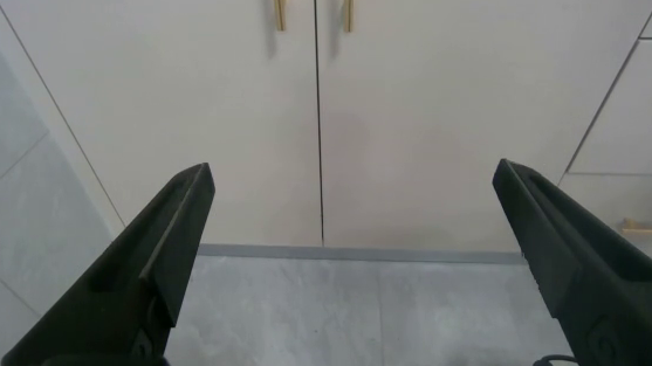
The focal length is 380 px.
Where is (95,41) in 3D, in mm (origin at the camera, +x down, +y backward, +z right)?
(-162, -440, -264)

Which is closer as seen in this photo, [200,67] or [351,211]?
[200,67]

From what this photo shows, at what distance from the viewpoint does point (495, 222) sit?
60.4 cm

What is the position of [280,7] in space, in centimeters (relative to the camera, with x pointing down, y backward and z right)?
(-18.3, -40.2, -4.8)

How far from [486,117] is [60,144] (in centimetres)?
58.8

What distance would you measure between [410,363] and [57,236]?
600mm

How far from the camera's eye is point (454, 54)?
16.85 inches

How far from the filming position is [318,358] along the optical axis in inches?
26.21

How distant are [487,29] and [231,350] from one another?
63.4cm

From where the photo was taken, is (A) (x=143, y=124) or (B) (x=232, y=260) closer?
(A) (x=143, y=124)

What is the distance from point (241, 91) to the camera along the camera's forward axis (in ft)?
1.537

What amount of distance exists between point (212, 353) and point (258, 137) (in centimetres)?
41.3

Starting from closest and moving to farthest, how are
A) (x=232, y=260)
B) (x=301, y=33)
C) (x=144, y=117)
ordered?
(x=301, y=33) → (x=144, y=117) → (x=232, y=260)

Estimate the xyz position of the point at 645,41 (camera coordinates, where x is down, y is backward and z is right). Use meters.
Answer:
(-0.153, -0.411, 0.345)

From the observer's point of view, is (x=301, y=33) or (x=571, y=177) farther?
(x=571, y=177)

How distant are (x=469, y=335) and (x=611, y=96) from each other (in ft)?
1.503

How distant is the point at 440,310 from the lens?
28.64 inches

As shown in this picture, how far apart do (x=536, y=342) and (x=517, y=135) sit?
0.425 metres

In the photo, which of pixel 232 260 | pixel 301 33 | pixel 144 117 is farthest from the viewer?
pixel 232 260

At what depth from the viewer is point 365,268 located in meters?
0.789

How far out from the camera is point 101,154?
1.786 feet

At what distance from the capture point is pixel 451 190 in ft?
1.821

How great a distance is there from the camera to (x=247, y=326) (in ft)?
2.305
